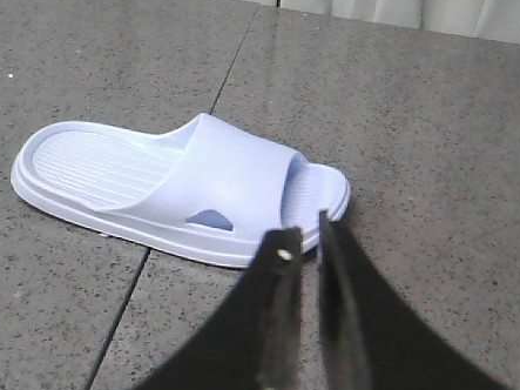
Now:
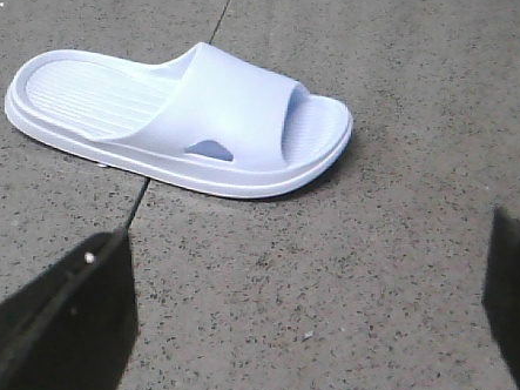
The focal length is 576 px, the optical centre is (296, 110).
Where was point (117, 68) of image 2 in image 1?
[122, 138]
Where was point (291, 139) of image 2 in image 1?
[290, 207]
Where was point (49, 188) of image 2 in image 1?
[52, 259]
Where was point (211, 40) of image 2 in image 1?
[212, 109]
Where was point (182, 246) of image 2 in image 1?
[182, 317]
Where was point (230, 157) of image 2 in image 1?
[230, 227]
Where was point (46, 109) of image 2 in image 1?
[51, 180]
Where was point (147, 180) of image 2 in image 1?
[148, 250]
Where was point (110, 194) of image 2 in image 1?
[112, 264]
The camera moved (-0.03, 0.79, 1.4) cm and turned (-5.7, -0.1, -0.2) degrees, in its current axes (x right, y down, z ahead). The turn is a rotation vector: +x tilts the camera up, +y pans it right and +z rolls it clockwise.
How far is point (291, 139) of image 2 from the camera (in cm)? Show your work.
Match in image 1: (290, 207)
Lens distortion: small
Corrected for the turn = (290, 207) rotated by (5.7, 0.1, 0.2) degrees = (291, 149)
Parallax in y = 149 - 139 = 10 px
Pixels from centre = 149 - 110 = 39 px
Depth = (focal length * move down - pixels from centre * move ahead) / parallax = (576 * 0.79 - 39 * 1.4) / 10 = (455.04 - 54.6) / 10 = 400.44 / 10 = 40.0 cm
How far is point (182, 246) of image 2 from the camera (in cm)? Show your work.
Match in image 1: (182, 317)
Lens distortion: small
Corrected for the turn = (182, 317) rotated by (5.7, 0.1, 0.2) degrees = (186, 254)
Parallax in y = 254 - 246 = 8 px, too small to triangulate
Depth ~ 34.8 cm
